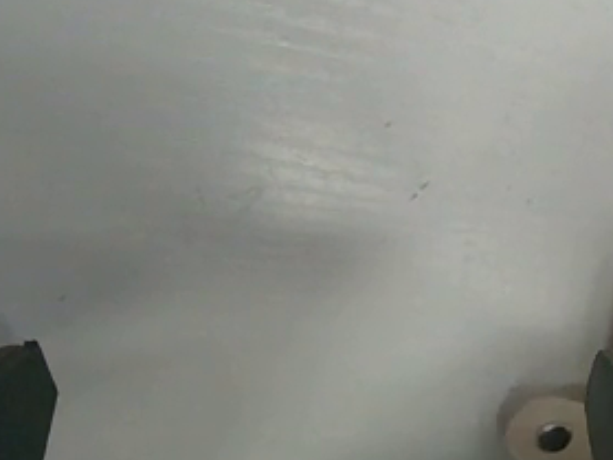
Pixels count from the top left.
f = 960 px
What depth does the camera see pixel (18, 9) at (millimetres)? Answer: 140 millimetres
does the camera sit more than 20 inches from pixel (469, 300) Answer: no
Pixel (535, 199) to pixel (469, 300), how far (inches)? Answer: 1.1 inches
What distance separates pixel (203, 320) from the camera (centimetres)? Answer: 18.2 centimetres
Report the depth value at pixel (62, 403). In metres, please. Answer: 0.170 metres
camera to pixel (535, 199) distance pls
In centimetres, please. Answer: 22.8 centimetres
